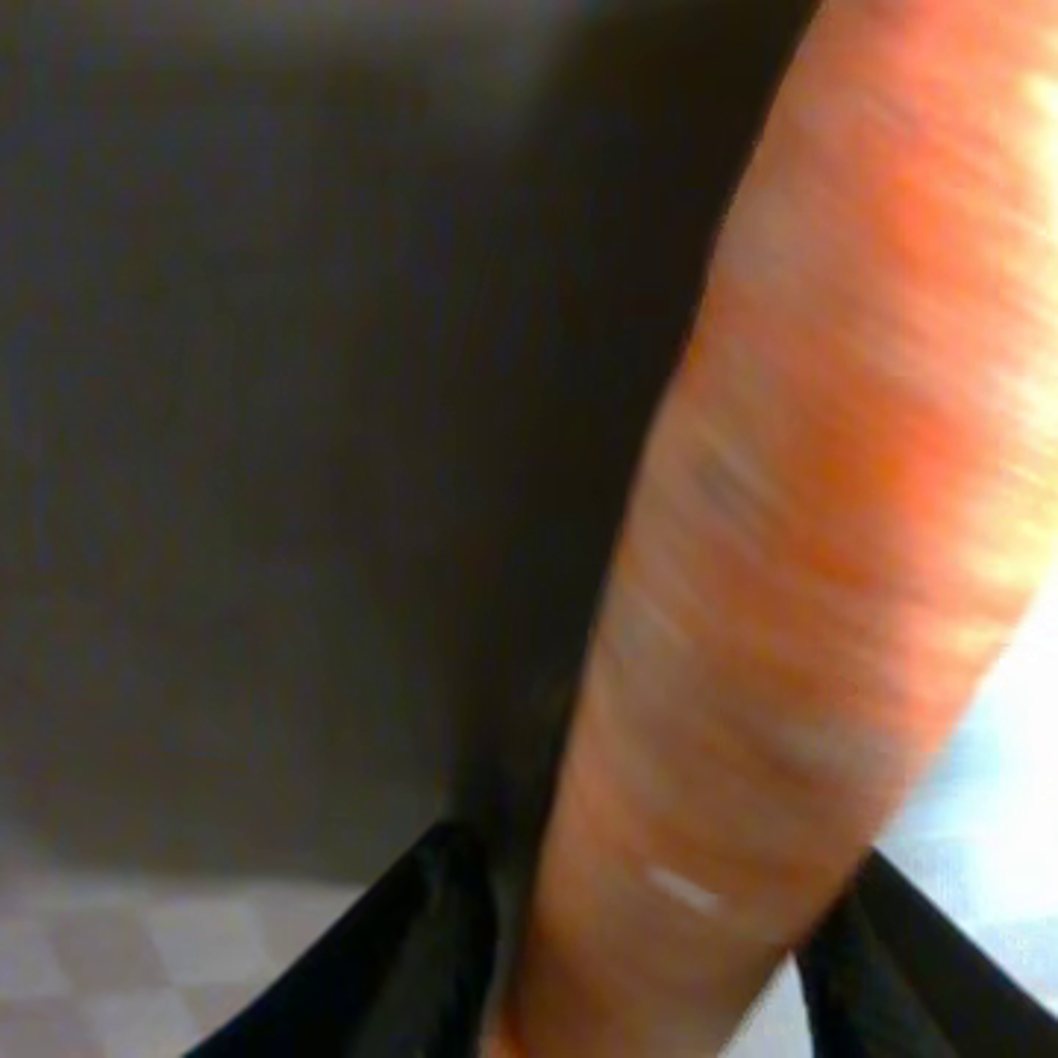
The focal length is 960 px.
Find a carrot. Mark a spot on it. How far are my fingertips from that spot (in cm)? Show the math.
Where the fingertips would meet: at (621, 869), depth ≈ 9.5 cm
Carrot: at (1030, 157), depth ≈ 5.1 cm
Forward = object depth - fingertip depth = 5.1 - 9.5 = -4.4 cm
Right of the fingertips ≈ 2.3 cm
Down from the fingertips ≈ -5.4 cm
Distance = √(forward² + right² + down²) = √((-4.4)² + 2.3² + (-5.4)²) = 7.3 cm
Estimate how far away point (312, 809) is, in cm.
9.7
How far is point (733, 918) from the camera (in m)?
0.076
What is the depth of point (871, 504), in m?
0.060
